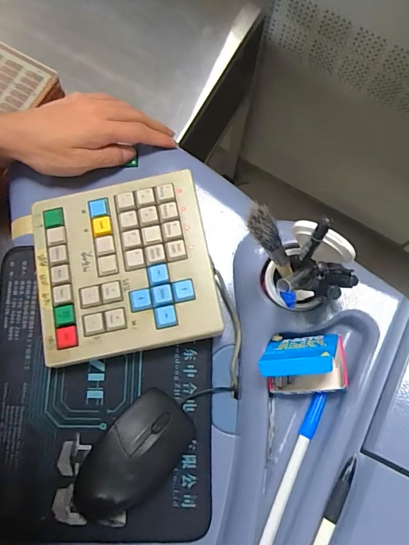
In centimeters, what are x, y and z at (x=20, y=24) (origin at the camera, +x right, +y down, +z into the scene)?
(-26.2, -35.3, 57.8)

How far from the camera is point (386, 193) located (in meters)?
0.882

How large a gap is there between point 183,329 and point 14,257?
18.5cm

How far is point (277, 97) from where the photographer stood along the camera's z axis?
811mm

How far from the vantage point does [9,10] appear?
1.902 feet

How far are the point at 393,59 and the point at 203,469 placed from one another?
2.151ft

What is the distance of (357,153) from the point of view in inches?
32.54

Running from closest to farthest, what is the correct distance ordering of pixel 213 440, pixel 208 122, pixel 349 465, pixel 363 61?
pixel 349 465
pixel 213 440
pixel 363 61
pixel 208 122

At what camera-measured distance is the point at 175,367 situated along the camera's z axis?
1.207 ft

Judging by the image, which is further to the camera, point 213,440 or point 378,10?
point 378,10

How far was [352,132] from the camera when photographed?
797mm

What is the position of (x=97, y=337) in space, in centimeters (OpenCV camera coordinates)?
(-9.2, 5.6, 35.0)

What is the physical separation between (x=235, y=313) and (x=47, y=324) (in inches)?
6.54

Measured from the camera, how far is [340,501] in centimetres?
28.1

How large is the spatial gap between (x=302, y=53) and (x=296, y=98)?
0.092 meters

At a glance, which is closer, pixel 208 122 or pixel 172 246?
pixel 172 246

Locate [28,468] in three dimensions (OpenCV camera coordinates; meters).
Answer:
(-0.149, 0.166, 0.344)

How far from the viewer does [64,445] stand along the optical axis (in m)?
0.349

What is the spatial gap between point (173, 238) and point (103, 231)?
65 millimetres

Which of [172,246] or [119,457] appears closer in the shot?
[119,457]

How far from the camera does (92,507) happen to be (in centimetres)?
32.8

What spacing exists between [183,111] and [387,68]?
1.180ft

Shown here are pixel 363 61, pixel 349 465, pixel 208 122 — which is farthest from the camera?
pixel 208 122
